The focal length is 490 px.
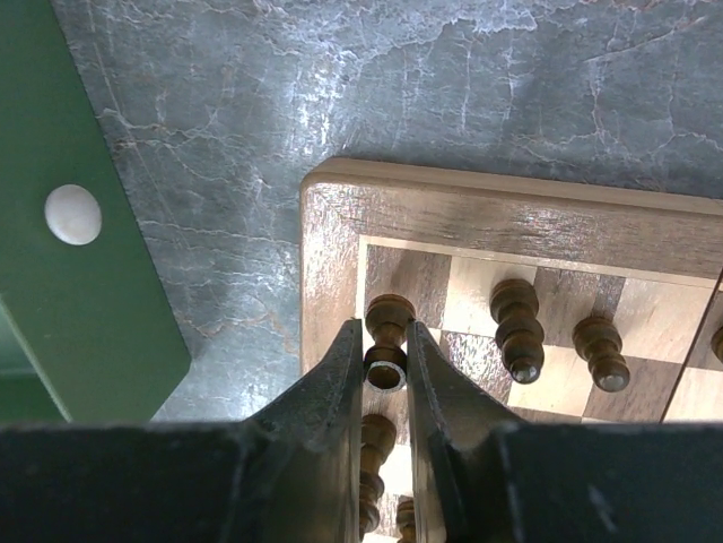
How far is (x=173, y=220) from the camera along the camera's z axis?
0.214 meters

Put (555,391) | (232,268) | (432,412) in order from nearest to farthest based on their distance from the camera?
(432,412)
(555,391)
(232,268)

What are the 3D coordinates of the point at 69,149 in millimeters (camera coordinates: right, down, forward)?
(-108, -45, 187)

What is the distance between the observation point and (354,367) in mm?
105

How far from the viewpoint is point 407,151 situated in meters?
0.181

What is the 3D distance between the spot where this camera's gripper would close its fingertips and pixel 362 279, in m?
0.035

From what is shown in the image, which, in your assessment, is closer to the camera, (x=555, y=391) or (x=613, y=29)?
(x=613, y=29)

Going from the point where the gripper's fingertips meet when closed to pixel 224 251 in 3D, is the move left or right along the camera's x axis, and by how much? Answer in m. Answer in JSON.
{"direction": "left", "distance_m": 0.067}

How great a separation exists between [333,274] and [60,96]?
0.394 ft

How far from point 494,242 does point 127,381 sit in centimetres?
15.6

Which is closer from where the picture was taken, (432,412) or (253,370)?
(432,412)

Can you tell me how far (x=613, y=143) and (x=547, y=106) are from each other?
0.088ft

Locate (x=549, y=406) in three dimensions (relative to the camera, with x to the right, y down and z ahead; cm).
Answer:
(7.4, 5.3, 18.6)

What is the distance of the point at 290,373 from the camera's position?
0.781 feet

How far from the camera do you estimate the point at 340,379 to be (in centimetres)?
9.6

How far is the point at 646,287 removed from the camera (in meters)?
0.158

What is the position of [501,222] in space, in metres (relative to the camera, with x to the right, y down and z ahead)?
(0.047, -0.016, 0.160)

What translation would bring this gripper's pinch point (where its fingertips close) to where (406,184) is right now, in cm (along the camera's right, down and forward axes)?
(0.8, -4.7, 1.3)

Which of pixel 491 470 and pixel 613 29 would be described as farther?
pixel 613 29

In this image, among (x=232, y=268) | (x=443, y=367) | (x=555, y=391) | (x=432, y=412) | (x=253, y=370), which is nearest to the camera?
(x=432, y=412)

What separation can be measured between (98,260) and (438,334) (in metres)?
0.135

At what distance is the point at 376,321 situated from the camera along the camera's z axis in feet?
0.519

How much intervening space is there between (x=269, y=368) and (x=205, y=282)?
0.052 metres

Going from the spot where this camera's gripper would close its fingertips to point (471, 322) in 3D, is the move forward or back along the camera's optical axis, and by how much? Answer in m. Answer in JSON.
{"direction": "forward", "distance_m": 0.029}

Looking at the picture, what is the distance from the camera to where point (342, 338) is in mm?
123

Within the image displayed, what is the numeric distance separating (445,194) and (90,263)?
0.137 metres

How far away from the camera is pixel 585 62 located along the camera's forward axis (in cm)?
15.7
